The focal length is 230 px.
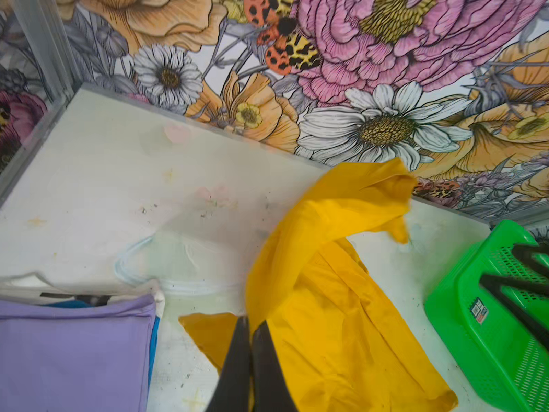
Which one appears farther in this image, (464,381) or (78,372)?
(464,381)

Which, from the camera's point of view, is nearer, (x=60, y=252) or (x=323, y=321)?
(x=60, y=252)

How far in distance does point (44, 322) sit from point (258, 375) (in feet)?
1.035

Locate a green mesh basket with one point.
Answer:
(501, 320)

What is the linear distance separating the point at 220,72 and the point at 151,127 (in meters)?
0.166

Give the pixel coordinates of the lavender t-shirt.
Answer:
(38, 353)

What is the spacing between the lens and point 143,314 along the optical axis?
27.3cm

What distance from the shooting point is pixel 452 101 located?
1.459ft

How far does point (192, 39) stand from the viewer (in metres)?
0.362

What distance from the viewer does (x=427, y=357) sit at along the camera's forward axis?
437 millimetres

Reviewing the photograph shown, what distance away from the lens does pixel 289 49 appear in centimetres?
37.4

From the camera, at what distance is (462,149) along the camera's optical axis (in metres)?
0.546

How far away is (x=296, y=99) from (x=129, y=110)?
1.075ft

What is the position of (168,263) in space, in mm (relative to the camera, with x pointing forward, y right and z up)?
(351, -168, -84)

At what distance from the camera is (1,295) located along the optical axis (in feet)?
0.801

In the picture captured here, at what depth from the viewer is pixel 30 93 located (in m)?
0.351

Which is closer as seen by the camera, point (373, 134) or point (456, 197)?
point (373, 134)

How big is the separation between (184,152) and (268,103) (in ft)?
0.625

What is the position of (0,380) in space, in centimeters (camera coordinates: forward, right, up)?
(21.0, -27.4, -16.4)
